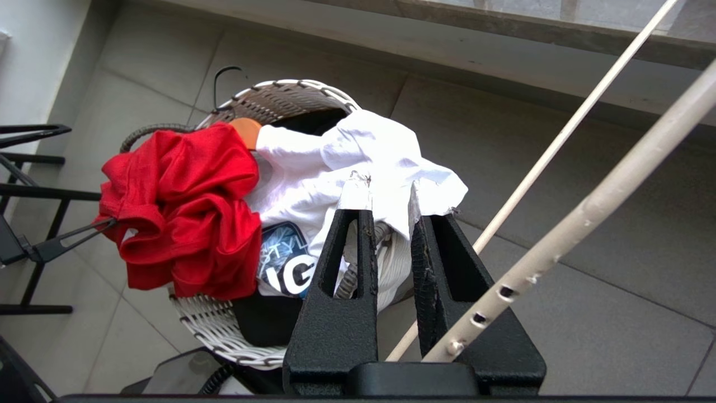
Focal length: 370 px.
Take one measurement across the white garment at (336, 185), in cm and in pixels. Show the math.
Physical size ≈ 24.6 cm
Edge pixels: (256, 187), (462, 182)
Size in the image = √((462 - 256)² + (187 - 182)²) = 206 px
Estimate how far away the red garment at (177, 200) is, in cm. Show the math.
Physical size ≈ 19.5 cm
Edge pixels: (174, 132), (182, 296)
Size in the image = √((182 - 174)² + (296 - 132)²) = 164 px
Distance from the camera = focal length · physical size / size in the image = 370 · 19.5 / 164 = 44.0 cm
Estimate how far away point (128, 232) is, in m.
0.404
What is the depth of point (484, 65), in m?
0.580
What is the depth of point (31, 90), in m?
1.200
